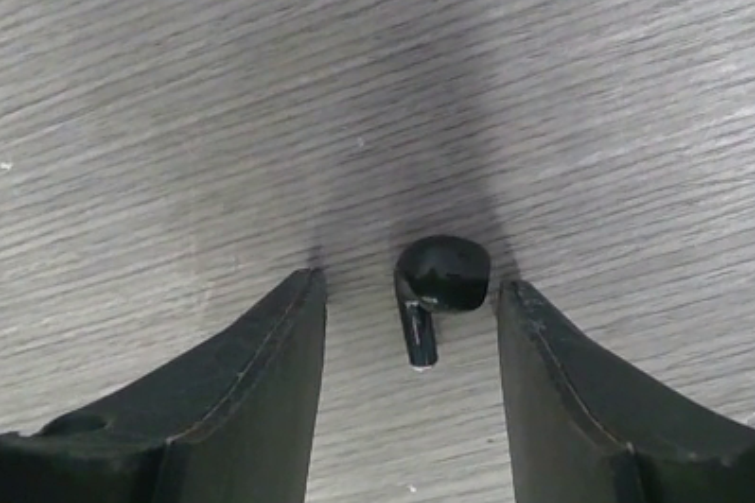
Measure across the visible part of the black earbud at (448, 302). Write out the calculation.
True span ≈ 1.7 cm
Edges: (398, 302), (483, 302)
Span in the image = 483 - 398 = 85 px
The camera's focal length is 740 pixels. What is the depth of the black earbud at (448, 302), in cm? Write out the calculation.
Depth = focal length × true span / span in the image = 740 × 1.7 / 85 = 14.8 cm
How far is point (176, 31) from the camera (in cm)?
13.3
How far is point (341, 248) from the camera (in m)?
0.15
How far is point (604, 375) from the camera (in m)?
0.09
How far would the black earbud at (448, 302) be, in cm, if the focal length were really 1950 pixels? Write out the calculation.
Depth = focal length × true span / span in the image = 1950 × 1.7 / 85 = 39.0 cm
